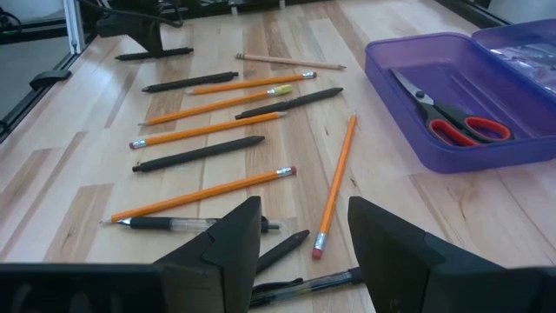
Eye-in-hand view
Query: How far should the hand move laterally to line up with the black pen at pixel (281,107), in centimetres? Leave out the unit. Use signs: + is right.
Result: -0.9
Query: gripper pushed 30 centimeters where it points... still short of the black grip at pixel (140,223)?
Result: Nope
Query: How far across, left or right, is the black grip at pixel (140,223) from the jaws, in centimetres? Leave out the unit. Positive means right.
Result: -13.2
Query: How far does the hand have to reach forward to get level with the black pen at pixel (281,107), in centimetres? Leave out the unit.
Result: 25.5
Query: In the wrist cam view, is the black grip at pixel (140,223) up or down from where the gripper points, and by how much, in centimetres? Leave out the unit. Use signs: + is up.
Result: -8.2
